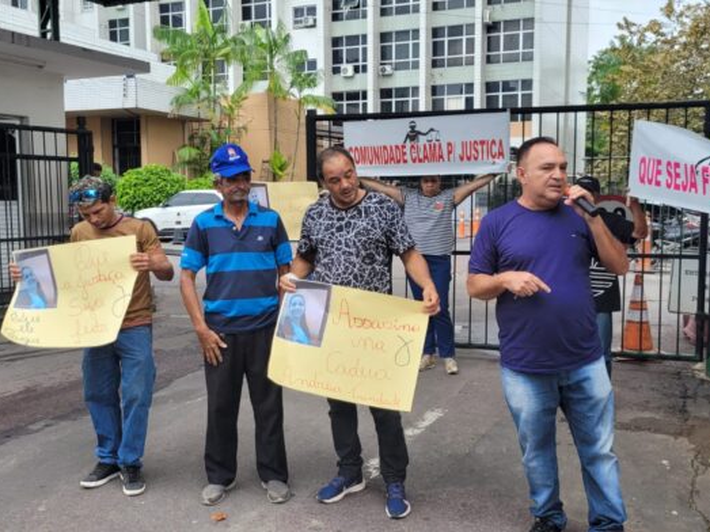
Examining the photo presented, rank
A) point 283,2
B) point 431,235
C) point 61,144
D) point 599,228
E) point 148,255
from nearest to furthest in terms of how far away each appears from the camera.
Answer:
point 599,228, point 148,255, point 431,235, point 61,144, point 283,2

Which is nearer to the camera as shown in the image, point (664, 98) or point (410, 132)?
point (410, 132)

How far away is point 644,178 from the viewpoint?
4.72 m

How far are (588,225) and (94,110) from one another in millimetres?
28799

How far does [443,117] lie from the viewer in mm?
6962

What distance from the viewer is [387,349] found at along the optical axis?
11.6 ft

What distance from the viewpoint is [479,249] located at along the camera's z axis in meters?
3.23

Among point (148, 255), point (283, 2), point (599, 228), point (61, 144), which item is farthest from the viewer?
point (283, 2)

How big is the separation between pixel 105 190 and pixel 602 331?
340 centimetres

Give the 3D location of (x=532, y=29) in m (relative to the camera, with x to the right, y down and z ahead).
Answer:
(9.65, -12.86, 37.65)

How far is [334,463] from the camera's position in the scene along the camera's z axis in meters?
4.47

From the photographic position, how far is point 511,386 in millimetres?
3207

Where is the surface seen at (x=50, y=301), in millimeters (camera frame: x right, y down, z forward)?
(-1774, 210, 4237)

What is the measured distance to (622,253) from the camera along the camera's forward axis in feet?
10.4

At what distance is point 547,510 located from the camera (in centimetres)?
332

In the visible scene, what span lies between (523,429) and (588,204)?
1.08 m

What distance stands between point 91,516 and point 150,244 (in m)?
1.52

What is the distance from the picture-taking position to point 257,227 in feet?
12.7

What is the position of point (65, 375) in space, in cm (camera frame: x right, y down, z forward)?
(-278, 105, 697)

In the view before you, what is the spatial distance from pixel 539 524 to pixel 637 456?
1.45 meters

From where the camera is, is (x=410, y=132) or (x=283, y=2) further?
(x=283, y=2)

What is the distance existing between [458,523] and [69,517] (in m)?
2.06

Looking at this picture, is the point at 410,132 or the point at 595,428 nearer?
the point at 595,428
